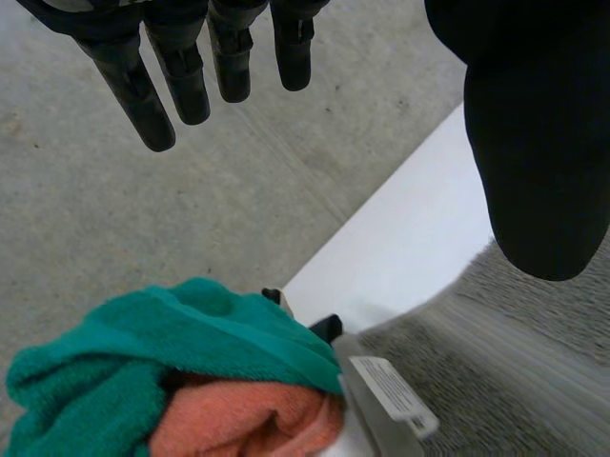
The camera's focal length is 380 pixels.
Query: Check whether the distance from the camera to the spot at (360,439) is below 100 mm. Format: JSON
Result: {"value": false}
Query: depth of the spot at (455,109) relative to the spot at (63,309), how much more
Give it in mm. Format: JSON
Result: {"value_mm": 170}
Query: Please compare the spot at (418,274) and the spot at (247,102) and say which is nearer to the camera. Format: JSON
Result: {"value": "spot at (418,274)"}
